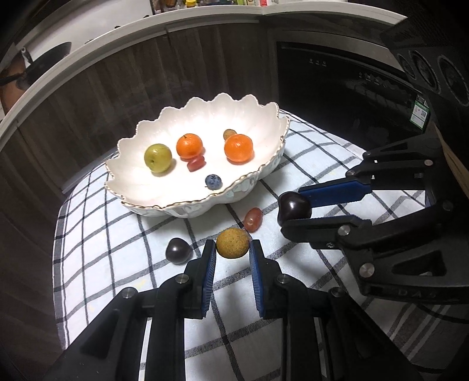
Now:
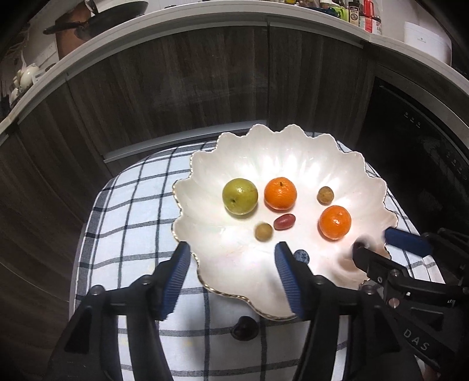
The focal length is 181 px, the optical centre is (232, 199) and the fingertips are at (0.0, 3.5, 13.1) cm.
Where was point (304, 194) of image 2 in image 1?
[213, 142]
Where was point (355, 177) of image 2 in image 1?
[252, 113]
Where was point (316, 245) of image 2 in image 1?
[227, 171]
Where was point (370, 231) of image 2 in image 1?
[273, 142]
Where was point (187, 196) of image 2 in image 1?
[118, 170]
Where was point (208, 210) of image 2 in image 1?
[136, 176]
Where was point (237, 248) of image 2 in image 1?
[160, 193]
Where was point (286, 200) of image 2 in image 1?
[193, 148]
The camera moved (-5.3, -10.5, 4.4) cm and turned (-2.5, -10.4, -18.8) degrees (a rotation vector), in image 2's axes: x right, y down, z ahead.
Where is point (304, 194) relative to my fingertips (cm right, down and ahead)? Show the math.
Match in image 1: (213, 142)
Lens distortion: small
With the camera's turn undone = (213, 142) rotated by (2.5, 10.4, 18.8) degrees = (266, 135)
Shift in y = 135 - 194 = -59 px
Pixels from centre = 135 - 199 = -64 px
Depth = (focal length * move down - pixels from centre * move ahead) / shift = (181 * (-10.5) - (-64) * 4.4) / (-59) = (-1900.5 - (-281.6)) / (-59) = -1618.9 / (-59) = 27.4 cm
Right of the camera ~ 11.5 cm
Down from the camera ~ -0.8 cm
From the fingertips = (right, down, depth) - fingertips = (11.5, -0.8, 27.4) - (0.0, 3.5, 13.1) = (11.5, -4.3, 14.3) cm
Would the fingertips close on that exact spot? no
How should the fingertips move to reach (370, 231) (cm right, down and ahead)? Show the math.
Match in image 1: (273, 142)
Lens distortion: too large to triangulate
Depth by eye ~ 18.5 cm
Right of the camera ~ 18.2 cm
Down from the camera ~ 4.2 cm
From the fingertips = (right, down, depth) - fingertips = (18.2, 4.2, 18.5) - (0.0, 3.5, 13.1) = (18.2, 0.7, 5.4) cm
Would the fingertips close on that exact spot? no
